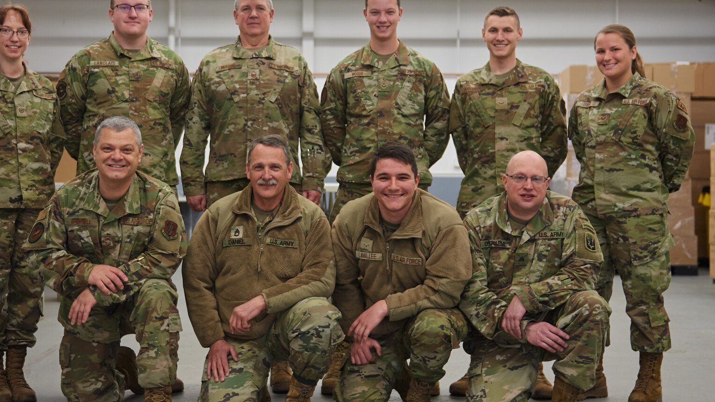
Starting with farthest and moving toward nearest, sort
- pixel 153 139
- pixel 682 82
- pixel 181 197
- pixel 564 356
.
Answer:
1. pixel 181 197
2. pixel 682 82
3. pixel 153 139
4. pixel 564 356

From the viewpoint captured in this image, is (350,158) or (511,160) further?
(350,158)

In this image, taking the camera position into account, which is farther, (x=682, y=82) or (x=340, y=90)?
(x=682, y=82)

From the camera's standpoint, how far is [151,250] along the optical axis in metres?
3.10

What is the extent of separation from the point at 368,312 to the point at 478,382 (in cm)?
51

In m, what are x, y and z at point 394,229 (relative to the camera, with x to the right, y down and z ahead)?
(0.15, 0.12, 3.23)

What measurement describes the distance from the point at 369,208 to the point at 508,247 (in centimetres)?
59

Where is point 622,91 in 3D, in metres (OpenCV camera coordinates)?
(1.21, -0.50, 3.61)

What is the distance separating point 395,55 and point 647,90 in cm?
119

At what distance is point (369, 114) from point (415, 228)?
88 centimetres

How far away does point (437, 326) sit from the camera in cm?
302

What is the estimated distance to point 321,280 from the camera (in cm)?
315

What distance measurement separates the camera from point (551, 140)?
3957mm

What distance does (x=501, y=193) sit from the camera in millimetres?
3437

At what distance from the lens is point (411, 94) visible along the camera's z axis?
3.86 meters

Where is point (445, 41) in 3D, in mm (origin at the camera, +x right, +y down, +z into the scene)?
(1310, -2397, 11715)

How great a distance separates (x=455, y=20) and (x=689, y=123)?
8.47 metres

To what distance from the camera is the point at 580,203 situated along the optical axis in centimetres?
373

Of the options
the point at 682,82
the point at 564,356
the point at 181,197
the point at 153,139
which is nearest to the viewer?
the point at 564,356

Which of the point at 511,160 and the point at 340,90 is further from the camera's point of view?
the point at 340,90

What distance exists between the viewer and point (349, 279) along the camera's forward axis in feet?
10.7

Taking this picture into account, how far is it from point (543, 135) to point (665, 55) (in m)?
8.74

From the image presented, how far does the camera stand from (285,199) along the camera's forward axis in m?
3.22
